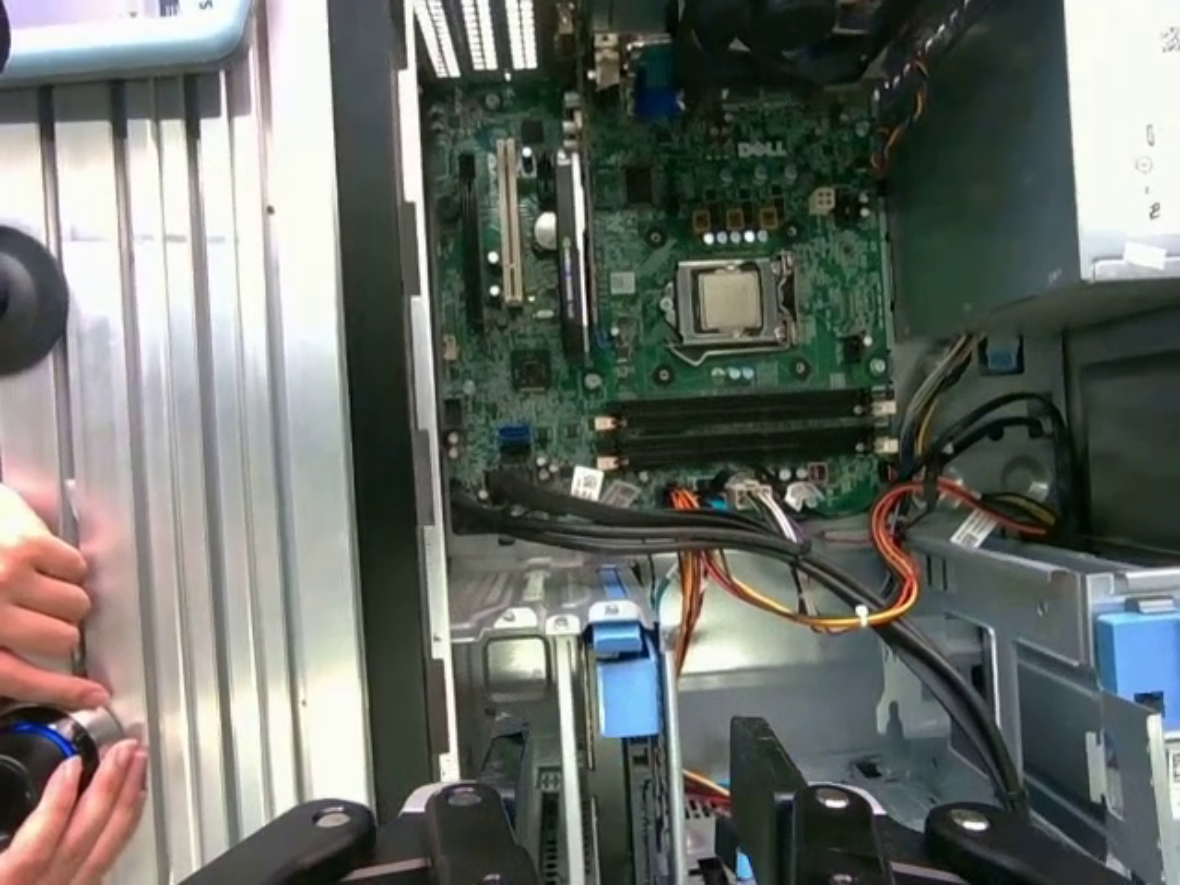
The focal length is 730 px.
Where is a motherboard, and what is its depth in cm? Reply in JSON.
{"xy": [660, 294], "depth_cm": 40.0}
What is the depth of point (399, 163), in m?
0.241
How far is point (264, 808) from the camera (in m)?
0.412
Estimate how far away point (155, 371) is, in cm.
40.9
